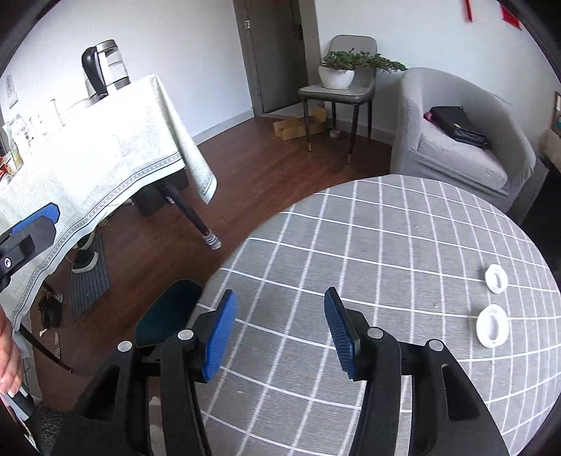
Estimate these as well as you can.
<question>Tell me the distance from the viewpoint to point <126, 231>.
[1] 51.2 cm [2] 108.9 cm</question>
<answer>2</answer>
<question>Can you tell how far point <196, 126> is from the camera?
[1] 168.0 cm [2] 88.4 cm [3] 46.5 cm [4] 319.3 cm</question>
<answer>1</answer>
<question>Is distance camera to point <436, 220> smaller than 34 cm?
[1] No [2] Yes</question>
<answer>2</answer>
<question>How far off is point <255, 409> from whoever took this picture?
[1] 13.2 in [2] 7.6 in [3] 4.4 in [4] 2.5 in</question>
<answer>3</answer>
